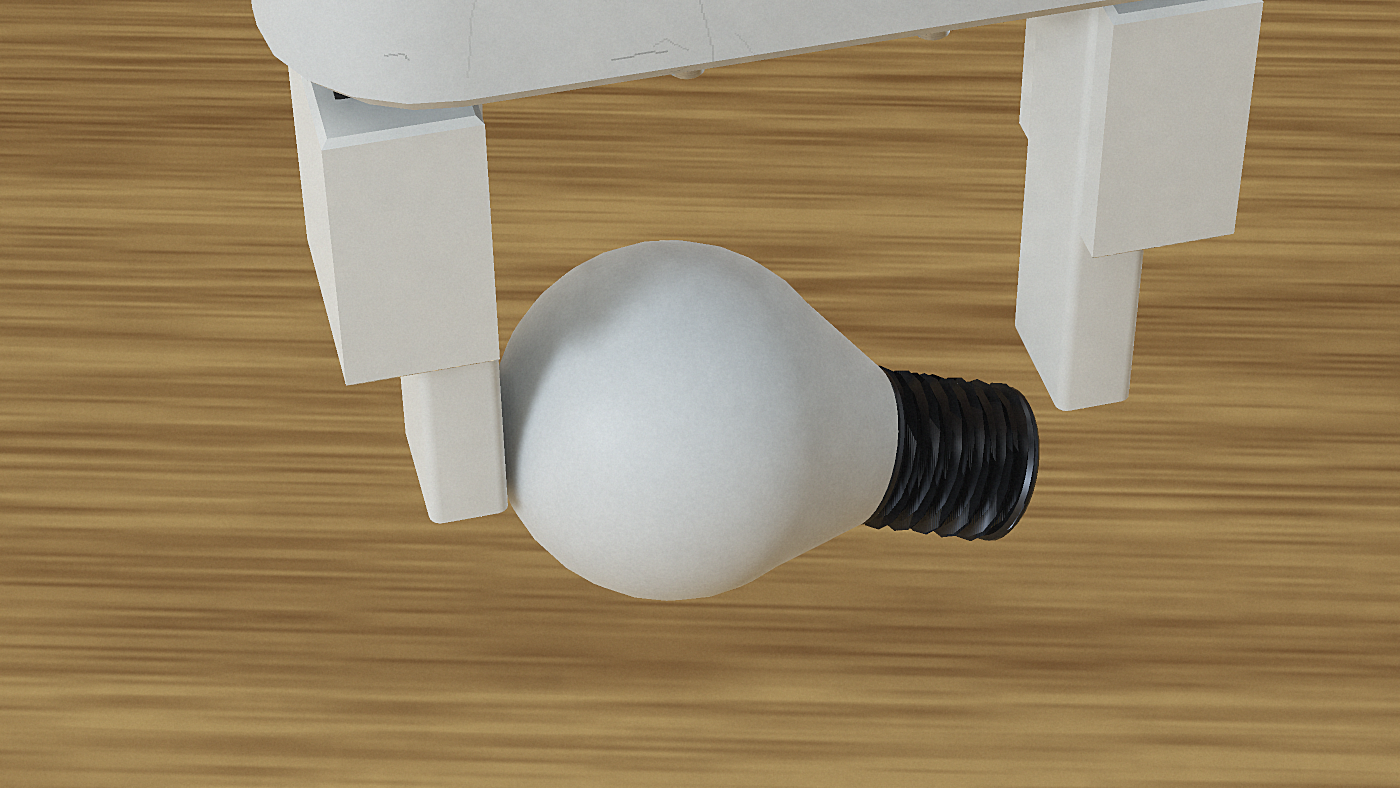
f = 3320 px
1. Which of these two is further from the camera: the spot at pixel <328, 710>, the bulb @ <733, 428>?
The spot at pixel <328, 710>
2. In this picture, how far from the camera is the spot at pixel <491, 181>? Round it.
78cm
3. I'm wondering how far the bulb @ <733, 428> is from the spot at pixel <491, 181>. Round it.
30cm
